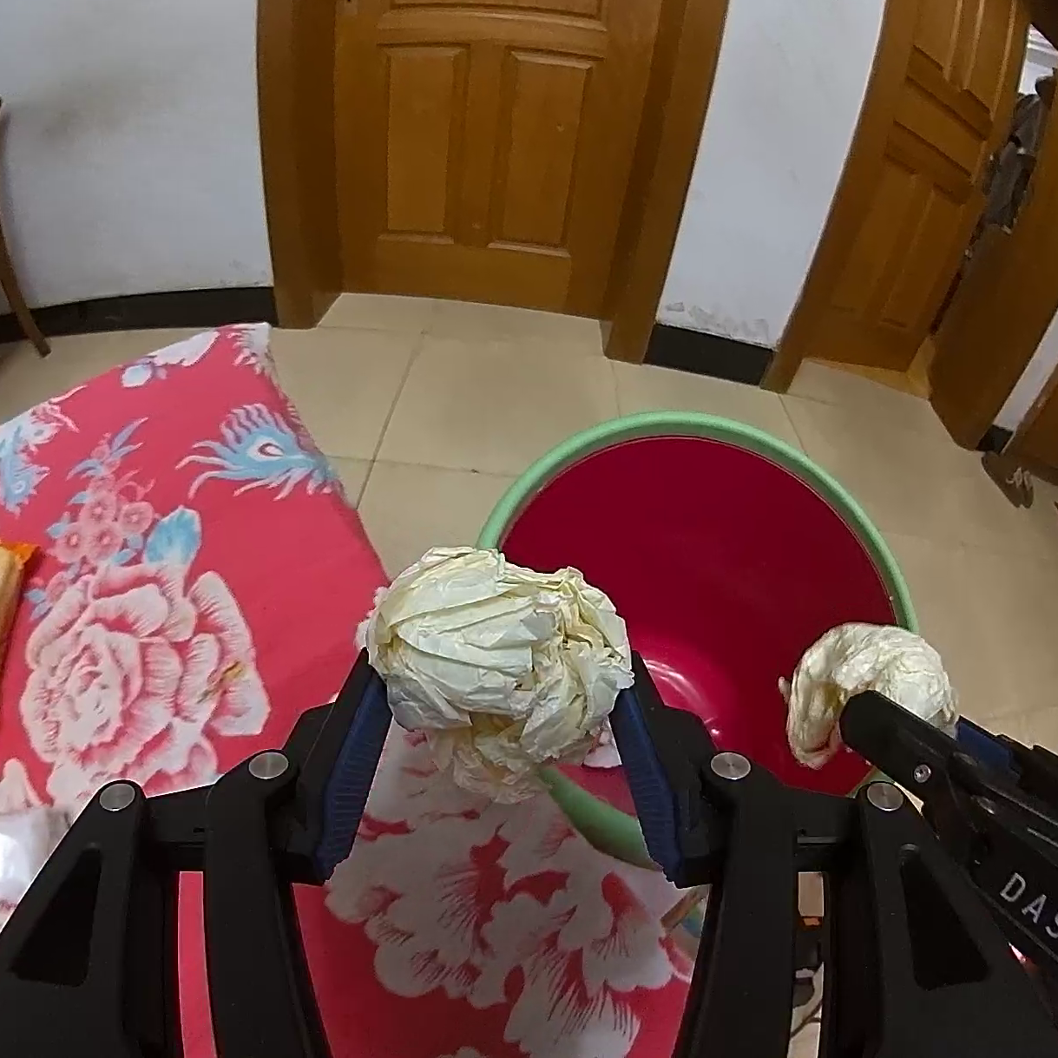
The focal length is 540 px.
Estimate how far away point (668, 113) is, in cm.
83.4
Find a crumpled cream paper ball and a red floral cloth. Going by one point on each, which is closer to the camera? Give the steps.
Crumpled cream paper ball: at (500, 651), depth ≈ 9.4 cm
Red floral cloth: at (118, 642), depth ≈ 16.8 cm
Comparison: 9.4 < 16.8
Closer to the camera: crumpled cream paper ball
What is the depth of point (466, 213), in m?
1.253
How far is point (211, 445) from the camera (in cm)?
24.3
